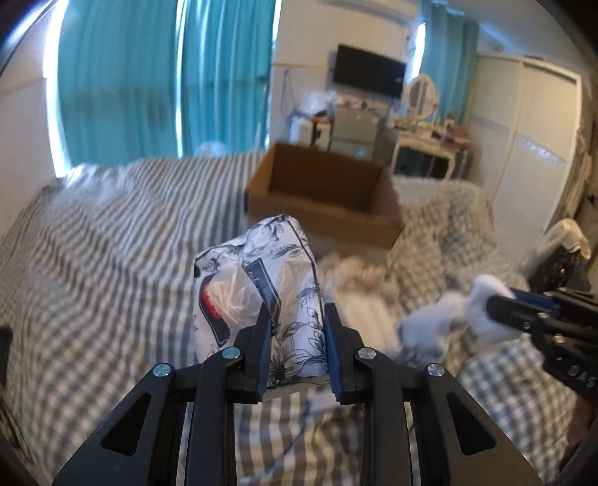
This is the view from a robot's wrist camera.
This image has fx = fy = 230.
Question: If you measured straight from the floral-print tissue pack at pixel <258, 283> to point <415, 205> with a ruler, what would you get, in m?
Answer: Just about 0.436 m.

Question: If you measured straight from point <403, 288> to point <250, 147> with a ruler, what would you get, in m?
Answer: Just about 2.206 m.

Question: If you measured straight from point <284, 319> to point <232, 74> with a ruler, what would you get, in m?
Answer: Just about 2.332 m.

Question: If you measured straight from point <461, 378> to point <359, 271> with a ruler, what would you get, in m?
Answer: Just about 0.206 m.

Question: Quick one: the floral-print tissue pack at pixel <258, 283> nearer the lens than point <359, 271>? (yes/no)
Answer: yes

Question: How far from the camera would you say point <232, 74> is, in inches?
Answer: About 63.8 in from the camera.

